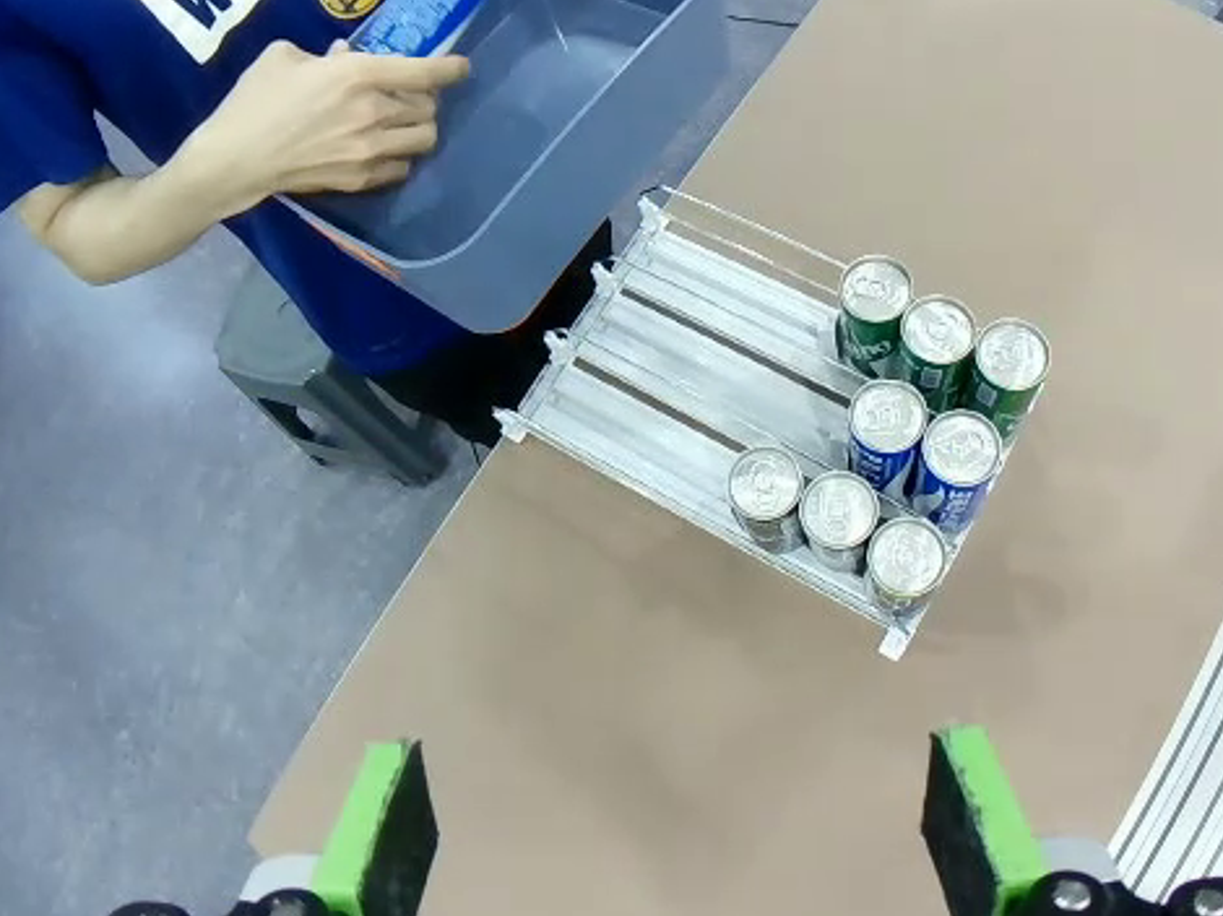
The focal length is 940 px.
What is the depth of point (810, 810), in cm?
66.5
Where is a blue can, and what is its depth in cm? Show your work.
Location: (888, 412)
Opposite edges: (850, 425), (918, 445)
Apparent size = √((918 - 850)² + (445 - 425)²) = 71 px
True size ≈ 4.6 cm
Distance from the camera = focal length · true size / apparent size = 940 · 4.6 / 71 = 60.9 cm
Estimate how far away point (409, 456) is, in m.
1.669
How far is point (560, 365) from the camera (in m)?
0.801
